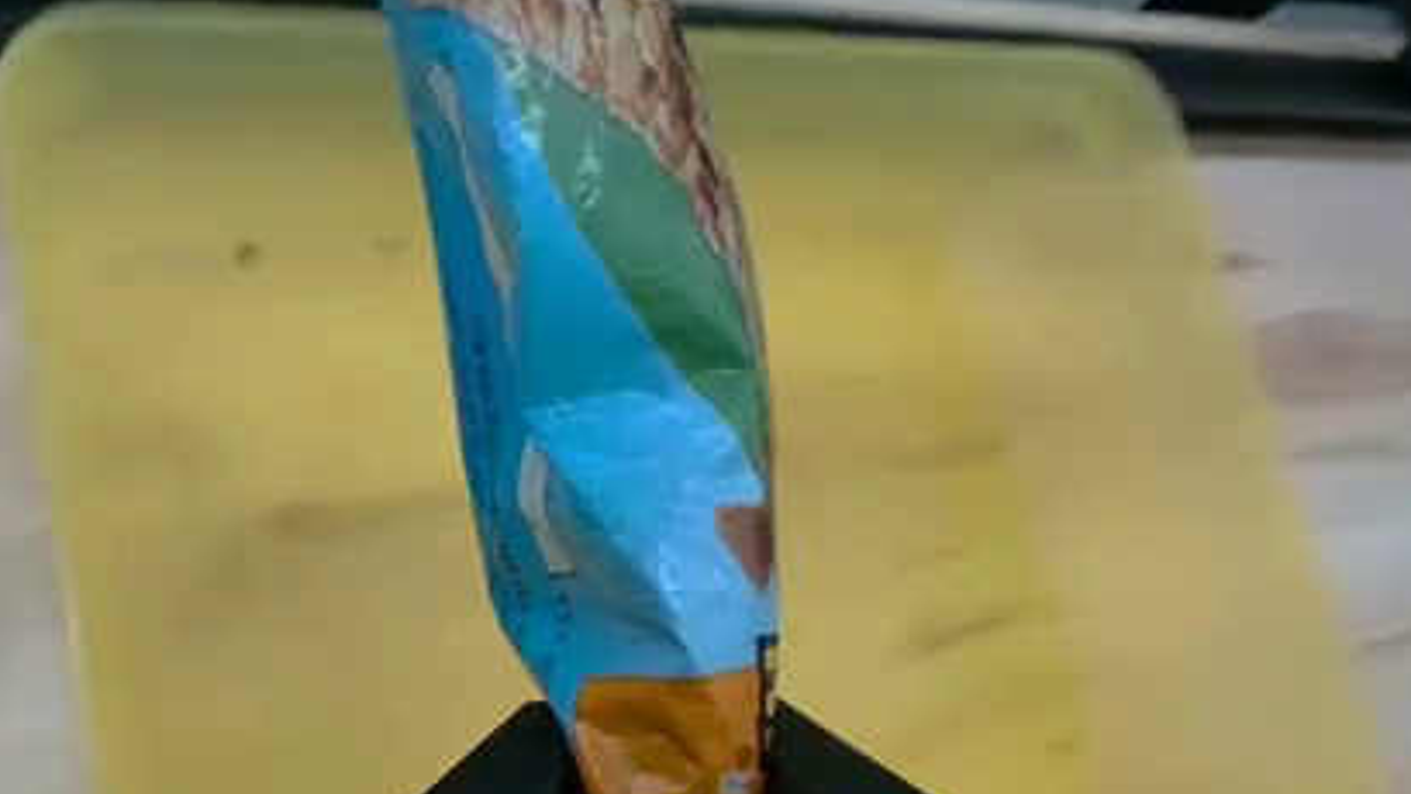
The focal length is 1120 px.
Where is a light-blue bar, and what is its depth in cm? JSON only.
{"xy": [602, 447], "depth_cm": 8.7}
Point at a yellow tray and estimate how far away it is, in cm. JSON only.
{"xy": [1067, 478], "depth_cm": 30.4}
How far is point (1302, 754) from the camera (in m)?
0.248
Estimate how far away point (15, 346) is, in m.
0.220
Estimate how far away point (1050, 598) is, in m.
0.302
